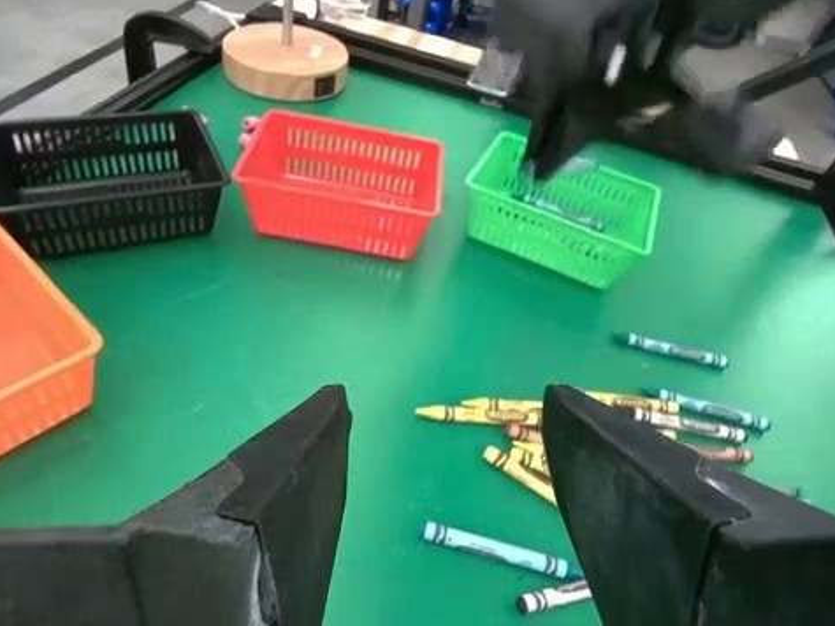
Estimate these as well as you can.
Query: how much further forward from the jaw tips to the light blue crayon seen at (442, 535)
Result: Around 5.7 inches to go.
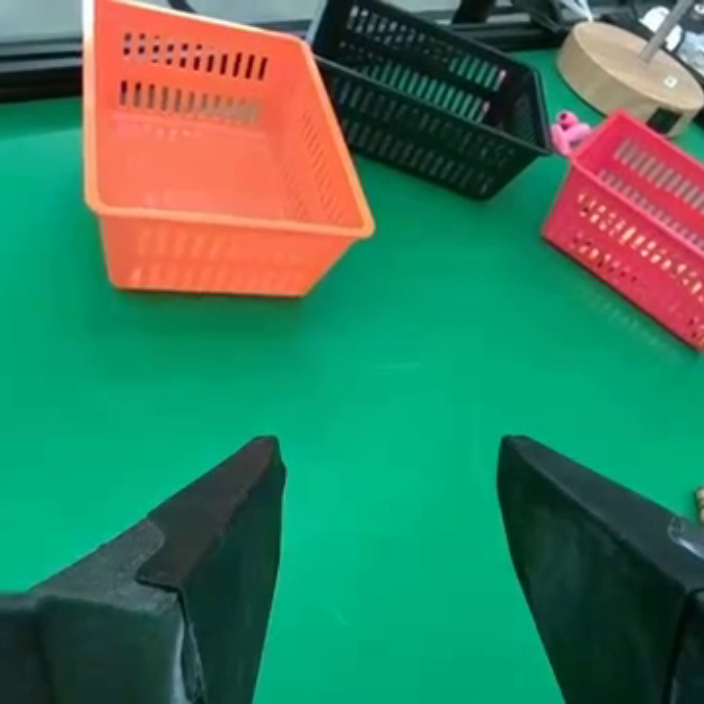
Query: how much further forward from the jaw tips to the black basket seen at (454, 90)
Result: Around 15.5 inches to go.
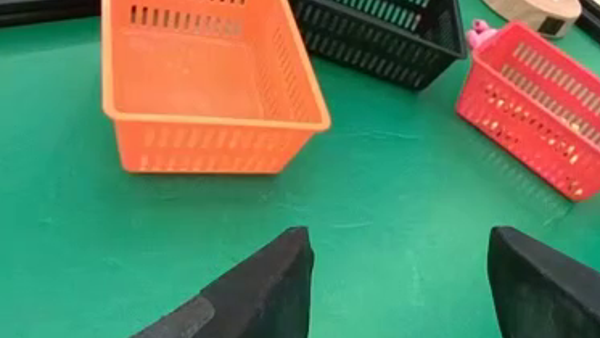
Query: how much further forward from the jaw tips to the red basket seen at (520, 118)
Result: Around 11.9 inches to go.
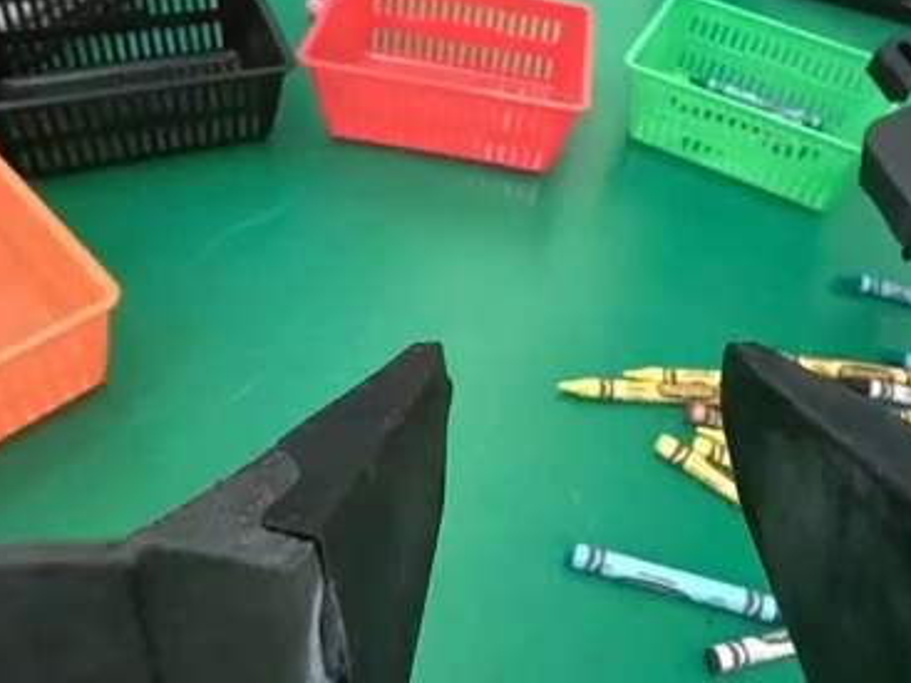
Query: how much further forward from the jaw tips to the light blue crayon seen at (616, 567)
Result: Around 5.6 inches to go.
